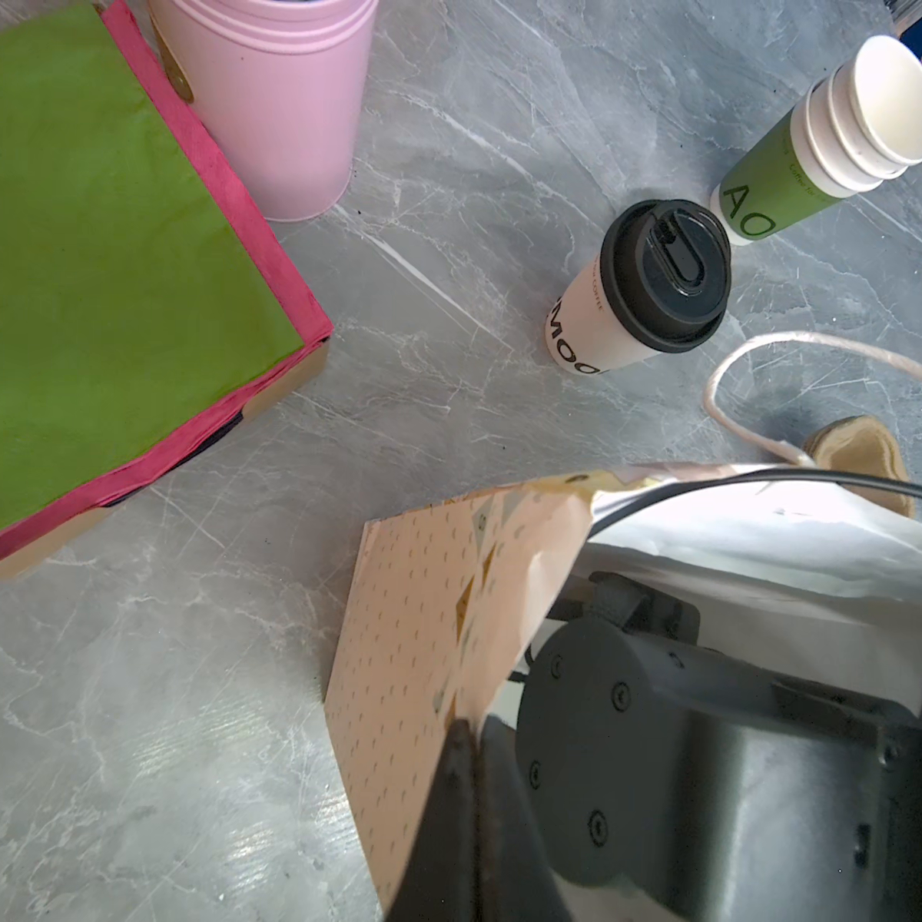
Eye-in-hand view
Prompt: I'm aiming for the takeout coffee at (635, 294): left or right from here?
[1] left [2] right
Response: 2

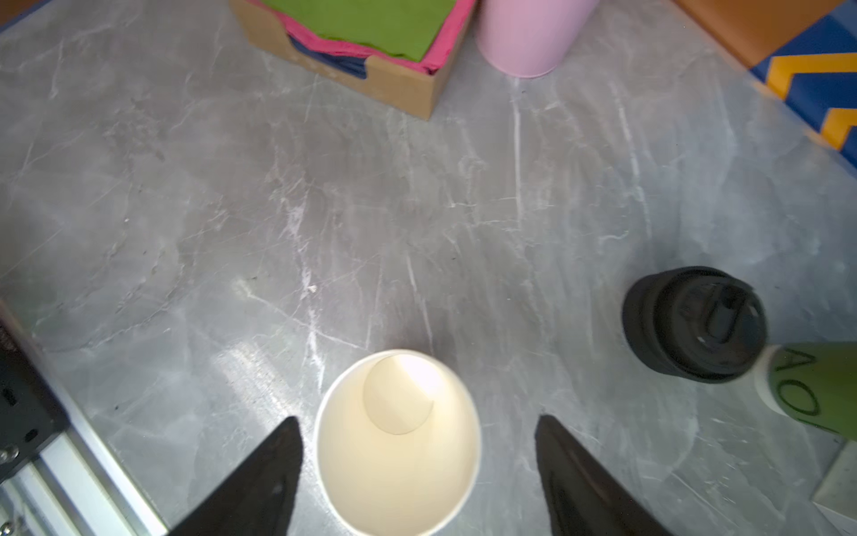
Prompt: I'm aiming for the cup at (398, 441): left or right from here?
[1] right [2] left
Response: 2

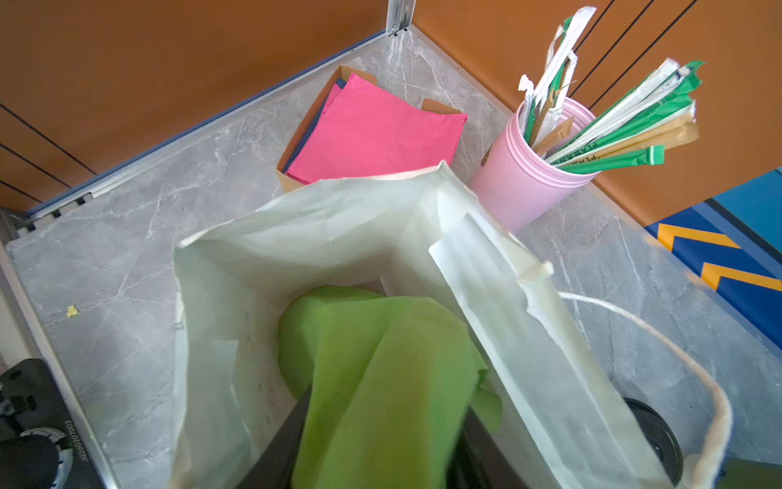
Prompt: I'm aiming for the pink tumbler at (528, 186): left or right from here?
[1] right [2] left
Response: 1

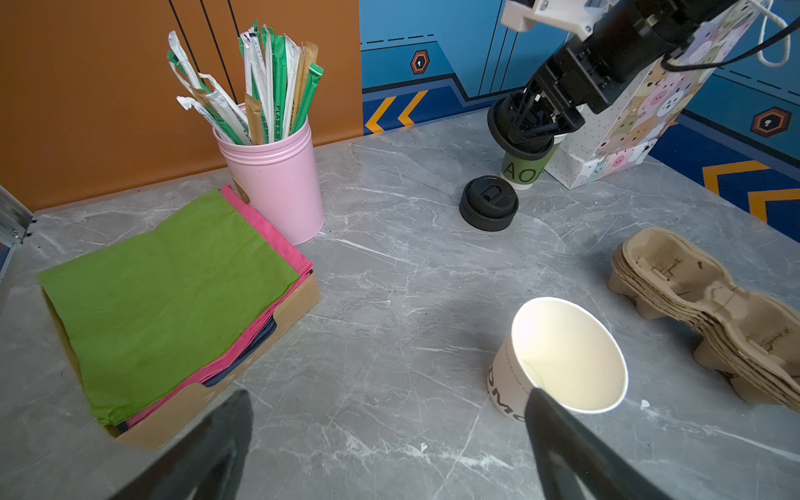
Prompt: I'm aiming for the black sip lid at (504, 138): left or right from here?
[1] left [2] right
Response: 2

